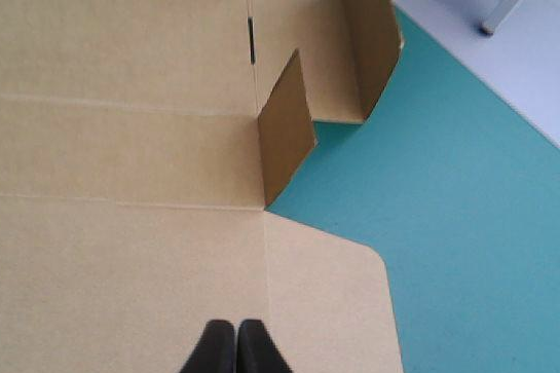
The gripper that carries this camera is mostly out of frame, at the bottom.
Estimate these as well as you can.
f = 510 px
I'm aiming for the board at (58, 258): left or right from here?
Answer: left
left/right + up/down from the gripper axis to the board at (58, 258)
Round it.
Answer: left 13 cm and down 8 cm
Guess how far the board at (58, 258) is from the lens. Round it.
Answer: 37 cm
